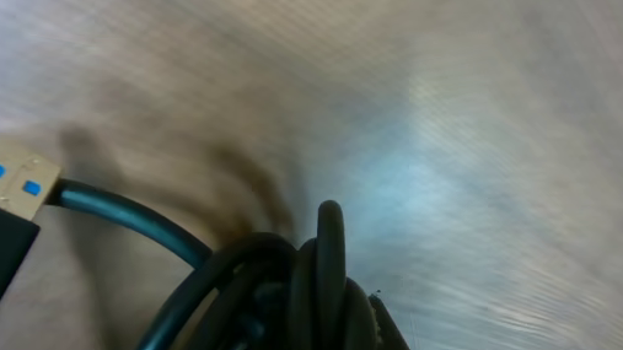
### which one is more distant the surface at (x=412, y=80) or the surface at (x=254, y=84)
the surface at (x=412, y=80)

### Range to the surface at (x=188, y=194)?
11.1 cm

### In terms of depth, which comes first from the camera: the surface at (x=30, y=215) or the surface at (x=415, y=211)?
the surface at (x=30, y=215)

